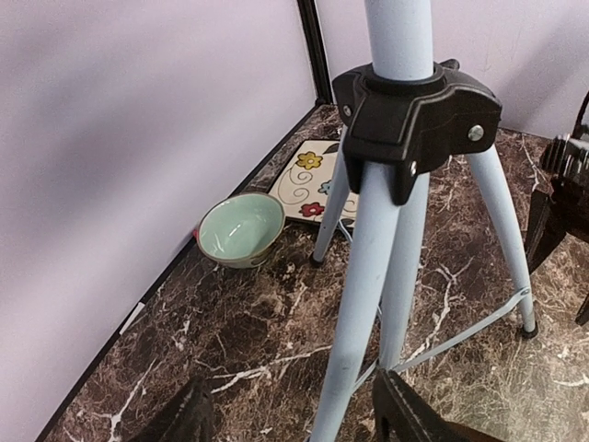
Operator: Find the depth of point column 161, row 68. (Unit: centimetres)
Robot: Somewhere near 38.4 centimetres.
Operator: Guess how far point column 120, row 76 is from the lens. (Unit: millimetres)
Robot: I'd say 335 millimetres.
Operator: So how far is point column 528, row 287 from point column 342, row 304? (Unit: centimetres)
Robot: It comes to 16.2 centimetres.
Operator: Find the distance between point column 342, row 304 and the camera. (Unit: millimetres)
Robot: I'd say 107 millimetres.
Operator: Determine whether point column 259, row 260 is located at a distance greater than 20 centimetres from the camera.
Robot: yep
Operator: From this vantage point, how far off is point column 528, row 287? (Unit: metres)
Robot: About 0.171 metres.
